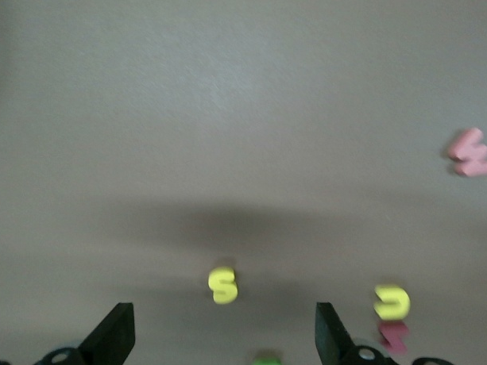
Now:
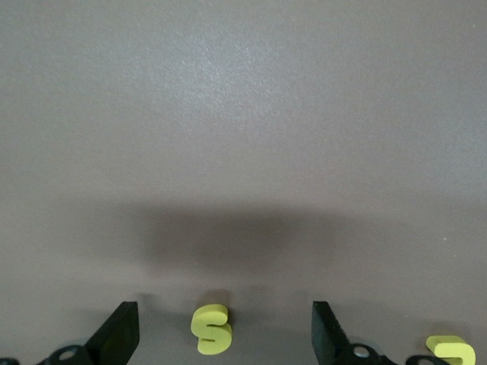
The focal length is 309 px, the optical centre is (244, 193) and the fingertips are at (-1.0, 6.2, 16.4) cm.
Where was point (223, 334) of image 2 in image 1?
[231, 288]
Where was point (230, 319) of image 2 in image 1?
[236, 277]
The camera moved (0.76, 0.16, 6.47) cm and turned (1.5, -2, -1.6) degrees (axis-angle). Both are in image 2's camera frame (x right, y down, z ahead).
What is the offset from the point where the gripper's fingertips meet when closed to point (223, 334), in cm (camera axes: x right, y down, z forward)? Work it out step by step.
In image 1: (231, 288)
Lens distortion: small
With the camera's turn undone = (231, 288) rotated by (-1.5, 2, 1.6) degrees = (239, 297)
Disparity in y = 297 - 334 = -37 px
Pixels from centre = 297 - 193 = 104 px
Depth = (focal length × move down - pixels from centre × move ahead) / disparity = (309 × 0.16 - 104 × 6.47) / (-37) = (49.44 - 672.88) / (-37) = -623.44 / (-37) = 16.8 cm
Right of the camera = (x - centre x) × depth / focal length = (223 - 244) × 16.8 / 309 = -1.1 cm
Down from the camera = (y - centre y) × depth / focal length = (334 - 193) × 16.8 / 309 = 7.7 cm
From the fingertips = (right, down, depth) - fingertips = (-1.1, 7.7, 16.8) - (-1.0, 6.2, 16.4) = (-0.1, 1.5, 0.4) cm
Between the fingers? maybe
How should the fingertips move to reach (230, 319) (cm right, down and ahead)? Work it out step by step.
In image 1: (236, 277)
Lens distortion: small
With the camera's turn undone = (236, 277) rotated by (-1.5, 2, 1.6) degrees = (244, 286)
Disparity in y = 286 - 319 = -33 px
Pixels from centre = 286 - 193 = 93 px
Depth = (focal length × move down - pixels from centre × move ahead) / disparity = (309 × 0.16 - 93 × 6.47) / (-33) = (49.44 - 601.71) / (-33) = -552.27 / (-33) = 16.7 cm
Right of the camera = (x - centre x) × depth / focal length = (230 - 244) × 16.7 / 309 = -0.8 cm
Down from the camera = (y - centre y) × depth / focal length = (319 - 193) × 16.7 / 309 = 6.8 cm
From the fingertips = (right, down, depth) - fingertips = (-0.8, 6.8, 16.7) - (-1.0, 6.2, 16.4) = (0.2, 0.6, 0.3) cm
Between the fingers? yes
